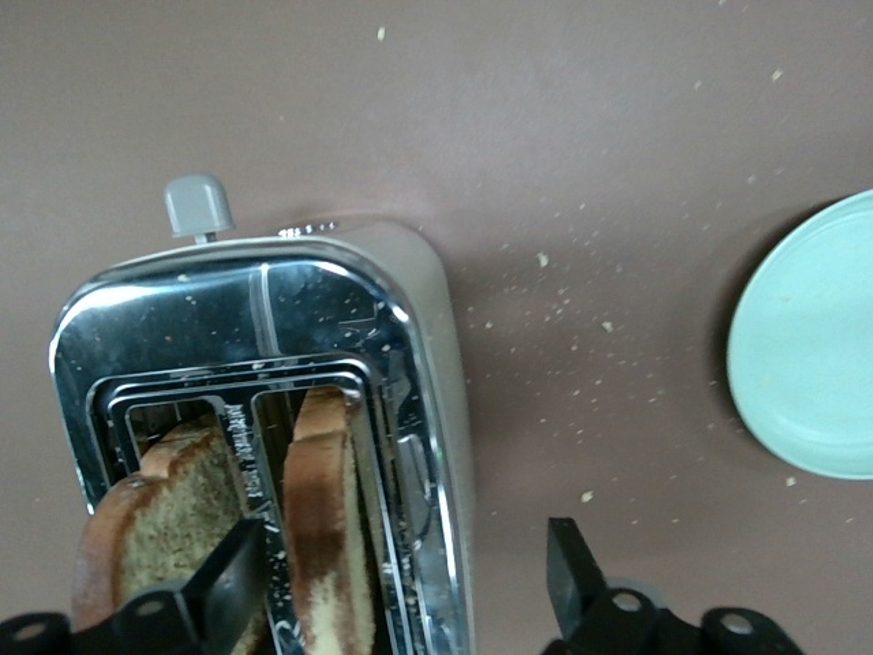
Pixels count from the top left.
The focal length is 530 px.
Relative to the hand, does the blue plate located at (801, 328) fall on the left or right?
right

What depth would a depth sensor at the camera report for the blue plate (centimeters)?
35.3 cm

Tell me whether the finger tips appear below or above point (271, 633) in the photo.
above

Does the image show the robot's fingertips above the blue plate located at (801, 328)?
no

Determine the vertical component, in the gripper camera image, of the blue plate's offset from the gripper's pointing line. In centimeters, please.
up: 4.9 cm

